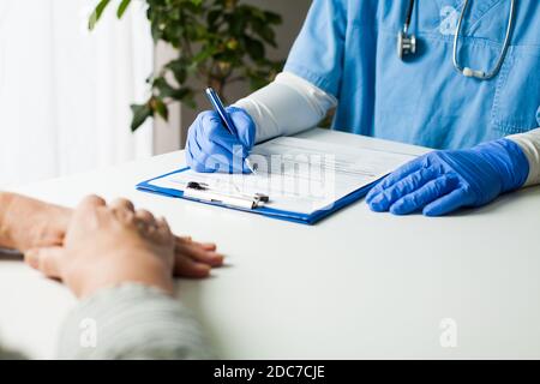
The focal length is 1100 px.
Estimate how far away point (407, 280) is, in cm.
111.8
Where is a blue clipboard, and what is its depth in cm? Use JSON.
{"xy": [262, 209], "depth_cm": 126.4}
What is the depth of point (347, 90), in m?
1.790
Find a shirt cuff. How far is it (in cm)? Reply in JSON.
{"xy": [131, 327], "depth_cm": 94.6}
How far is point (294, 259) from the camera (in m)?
1.150
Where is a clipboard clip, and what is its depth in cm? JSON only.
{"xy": [223, 197], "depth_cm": 128.7}
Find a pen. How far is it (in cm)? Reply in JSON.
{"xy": [225, 118], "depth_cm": 146.2}
